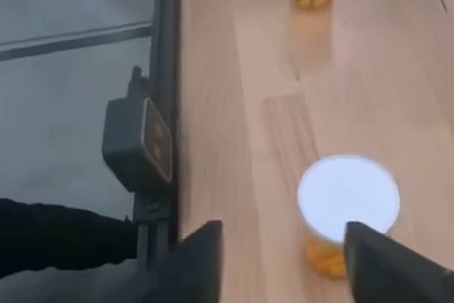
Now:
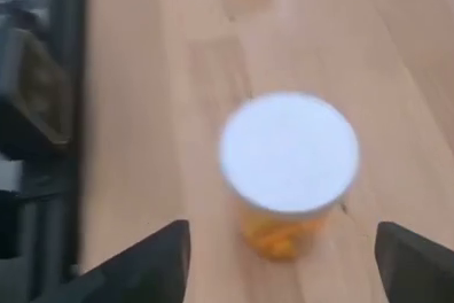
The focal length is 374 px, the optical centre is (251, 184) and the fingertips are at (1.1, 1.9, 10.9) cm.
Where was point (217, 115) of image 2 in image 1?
[286, 159]
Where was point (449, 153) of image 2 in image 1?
out of view
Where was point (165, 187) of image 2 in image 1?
[245, 218]
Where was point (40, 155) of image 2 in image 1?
[152, 189]
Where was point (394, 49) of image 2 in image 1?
[436, 107]
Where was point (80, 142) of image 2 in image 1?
[178, 179]
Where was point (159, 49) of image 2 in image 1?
[238, 104]
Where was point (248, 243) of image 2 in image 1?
[310, 265]
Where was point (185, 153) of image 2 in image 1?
[260, 191]
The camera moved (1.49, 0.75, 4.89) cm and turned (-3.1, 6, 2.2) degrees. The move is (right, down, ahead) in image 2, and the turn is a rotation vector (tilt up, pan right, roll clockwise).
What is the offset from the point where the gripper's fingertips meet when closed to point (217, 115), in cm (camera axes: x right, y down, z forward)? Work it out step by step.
Same point in image 1: (286, 159)
Lens distortion: small
Without the rotation = (286, 159) rotated by (3.1, -6, -2.2) degrees = (245, 138)
Parallax in x = 245 - 217 = 28 px
Pixels from centre = 245 - 251 = -6 px
Depth = (focal length * move right - pixels from centre * move ahead) / parallax = (374 * 1.49 - (-6) * 4.89) / 28 = (557.26 - (-29.34)) / 28 = 586.6 / 28 = 20.9 cm
Right of the camera = (x - centre x) * depth / focal length = (217 - 251) * 20.9 / 374 = -1.9 cm
Down from the camera = (y - centre y) * depth / focal length = (115 - 184) * 20.9 / 374 = -3.9 cm
From the fingertips = (right, down, depth) - fingertips = (-1.9, -3.9, 20.9) - (1.1, 1.9, 10.9) = (-3.0, -5.8, 10.0) cm
Between the fingers? no
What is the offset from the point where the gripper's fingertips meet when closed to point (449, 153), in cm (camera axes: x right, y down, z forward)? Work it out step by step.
Same point in image 1: out of view, so can't triangulate
Estimated depth ~ 21.2 cm
Right of the camera ~ 11.4 cm
Down from the camera ~ -1.8 cm
From the fingertips = (right, down, depth) - fingertips = (11.4, -1.8, 21.2) - (1.1, 1.9, 10.9) = (10.3, -3.7, 10.3) cm
Between the fingers? no
